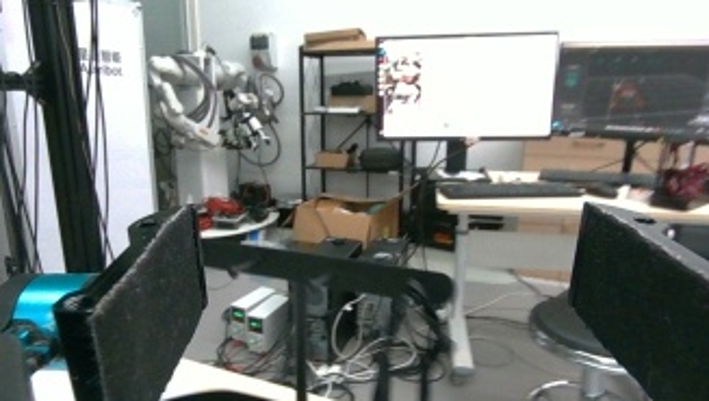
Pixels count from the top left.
Depth of the surface at x=536, y=226 from the viewer?
[1] 1294 cm [2] 734 cm [3] 416 cm [4] 236 cm
[4]
Which is further into the scene, the surface at x=252, y=68 or the surface at x=337, y=48?
[1] the surface at x=337, y=48 [2] the surface at x=252, y=68
[2]
Give me the depth of the surface at x=382, y=170.
[1] 1811 cm [2] 308 cm [3] 1004 cm [4] 556 cm
[2]
